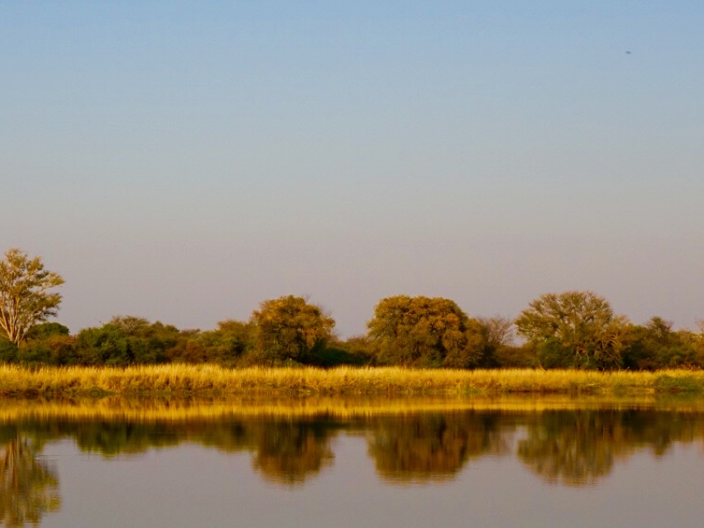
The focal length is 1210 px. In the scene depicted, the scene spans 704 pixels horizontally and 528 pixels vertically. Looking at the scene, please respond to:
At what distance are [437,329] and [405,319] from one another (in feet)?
5.59

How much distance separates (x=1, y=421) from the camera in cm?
2459

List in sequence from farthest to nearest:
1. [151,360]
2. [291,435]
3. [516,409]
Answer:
[151,360] > [516,409] > [291,435]

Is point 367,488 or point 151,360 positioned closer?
point 367,488

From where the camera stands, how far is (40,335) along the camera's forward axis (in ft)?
172

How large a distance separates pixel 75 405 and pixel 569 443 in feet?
51.0

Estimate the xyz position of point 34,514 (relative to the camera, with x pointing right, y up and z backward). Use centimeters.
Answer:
(-310, -247, -1153)

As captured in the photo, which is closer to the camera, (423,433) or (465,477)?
(465,477)

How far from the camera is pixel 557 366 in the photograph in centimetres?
5241

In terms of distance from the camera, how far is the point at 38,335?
175ft

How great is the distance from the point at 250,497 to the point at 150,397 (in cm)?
2342

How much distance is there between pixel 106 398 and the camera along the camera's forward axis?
3502 cm

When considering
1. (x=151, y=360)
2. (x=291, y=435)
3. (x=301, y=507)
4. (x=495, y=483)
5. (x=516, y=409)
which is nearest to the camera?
(x=301, y=507)

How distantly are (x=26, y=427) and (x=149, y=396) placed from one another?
13.3 metres

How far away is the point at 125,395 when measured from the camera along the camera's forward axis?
36208 mm

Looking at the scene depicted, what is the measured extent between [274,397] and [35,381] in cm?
727

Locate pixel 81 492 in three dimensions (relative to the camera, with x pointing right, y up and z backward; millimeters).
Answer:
(-3007, -2556, -13207)

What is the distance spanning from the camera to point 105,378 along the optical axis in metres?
36.6

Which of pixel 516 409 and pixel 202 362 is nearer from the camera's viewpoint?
pixel 516 409

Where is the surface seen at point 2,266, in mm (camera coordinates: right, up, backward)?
(-15291, -128, -51553)

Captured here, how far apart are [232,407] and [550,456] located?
14099 mm

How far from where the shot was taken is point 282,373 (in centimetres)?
3969

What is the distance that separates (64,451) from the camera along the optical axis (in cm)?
1800
